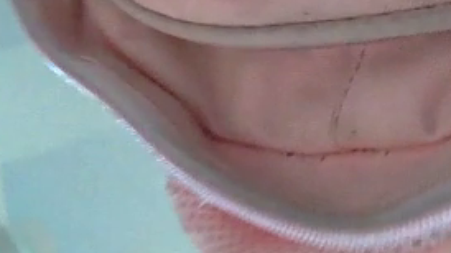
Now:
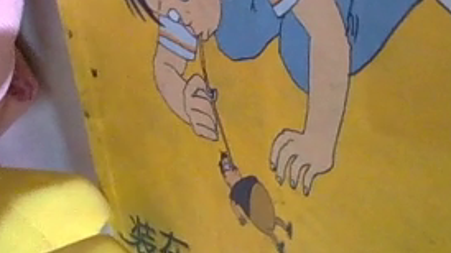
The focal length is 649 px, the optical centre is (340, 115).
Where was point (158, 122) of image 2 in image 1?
out of view
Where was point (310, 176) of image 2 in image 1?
out of view
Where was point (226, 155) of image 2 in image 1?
out of view
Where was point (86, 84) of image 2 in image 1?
out of view
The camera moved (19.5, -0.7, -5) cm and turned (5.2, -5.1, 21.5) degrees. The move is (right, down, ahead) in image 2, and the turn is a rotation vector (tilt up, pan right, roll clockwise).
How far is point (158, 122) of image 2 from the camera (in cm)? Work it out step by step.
Match in image 1: out of view, so can't triangulate
Depth by eye ≈ 14.6 cm
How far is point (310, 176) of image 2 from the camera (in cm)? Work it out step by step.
Match in image 1: out of view, so can't triangulate
Depth by eye ≈ 11.1 cm
